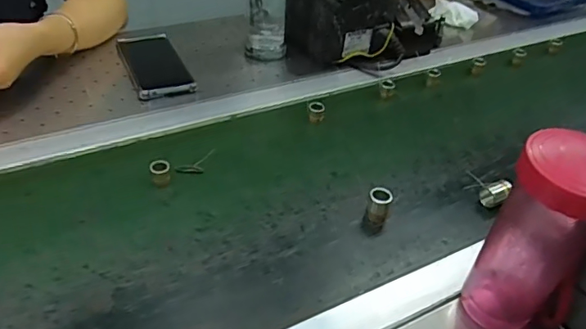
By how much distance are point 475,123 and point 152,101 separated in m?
0.433

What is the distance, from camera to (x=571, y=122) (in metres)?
0.756

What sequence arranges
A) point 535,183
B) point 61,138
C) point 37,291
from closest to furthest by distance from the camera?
point 535,183 < point 37,291 < point 61,138

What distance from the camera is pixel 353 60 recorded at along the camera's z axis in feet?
2.561

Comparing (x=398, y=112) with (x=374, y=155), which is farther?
(x=398, y=112)

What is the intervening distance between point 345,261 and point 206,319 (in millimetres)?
141

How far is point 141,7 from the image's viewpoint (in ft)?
7.474

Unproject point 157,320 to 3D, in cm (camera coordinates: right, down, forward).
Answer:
(-10.9, 12.5, 40.9)

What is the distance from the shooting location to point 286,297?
0.442 metres

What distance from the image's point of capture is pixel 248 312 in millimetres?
426

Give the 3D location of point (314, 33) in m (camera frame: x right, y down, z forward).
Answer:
(0.032, -0.194, 0.758)

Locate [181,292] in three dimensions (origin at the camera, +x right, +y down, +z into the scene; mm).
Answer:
(-95, 109, 433)

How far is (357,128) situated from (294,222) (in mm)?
200

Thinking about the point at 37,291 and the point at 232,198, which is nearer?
the point at 37,291

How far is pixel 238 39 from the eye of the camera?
2.728 feet

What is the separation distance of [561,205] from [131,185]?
0.399m

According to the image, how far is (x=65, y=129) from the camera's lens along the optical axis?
1.934 ft

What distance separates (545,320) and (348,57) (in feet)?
1.531

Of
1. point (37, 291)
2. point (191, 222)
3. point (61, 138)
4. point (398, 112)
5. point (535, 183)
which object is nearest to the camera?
point (535, 183)

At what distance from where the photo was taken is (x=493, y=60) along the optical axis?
859 mm

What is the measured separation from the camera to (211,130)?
617mm

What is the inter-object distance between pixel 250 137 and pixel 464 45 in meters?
0.555

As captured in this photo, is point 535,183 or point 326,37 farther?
point 326,37
